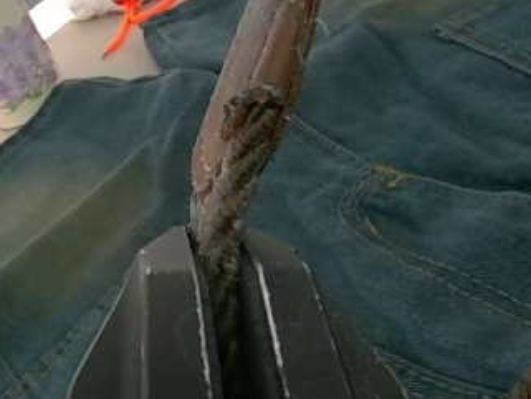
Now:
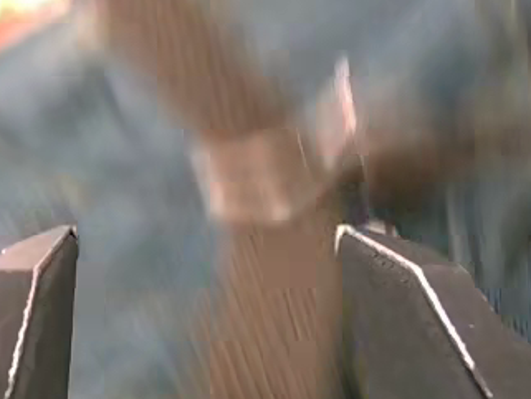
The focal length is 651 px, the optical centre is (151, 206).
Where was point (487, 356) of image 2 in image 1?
on the gripper
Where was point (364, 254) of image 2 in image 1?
on the gripper
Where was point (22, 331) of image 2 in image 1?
on the gripper
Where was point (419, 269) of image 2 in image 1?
on the gripper
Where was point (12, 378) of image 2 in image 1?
on the gripper
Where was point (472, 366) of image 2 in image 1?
on the gripper
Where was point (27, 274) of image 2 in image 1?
on the gripper
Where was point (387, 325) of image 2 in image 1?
on the gripper
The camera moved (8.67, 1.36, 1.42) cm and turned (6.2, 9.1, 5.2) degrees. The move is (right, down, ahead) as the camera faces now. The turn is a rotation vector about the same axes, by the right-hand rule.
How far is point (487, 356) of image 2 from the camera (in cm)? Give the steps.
Same point in image 1: it moves with the camera, so can't triangulate
Depth ~ 6.6 cm
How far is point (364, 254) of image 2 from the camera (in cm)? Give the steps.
Same point in image 1: it moves with the camera, so can't triangulate
Depth ~ 9.1 cm
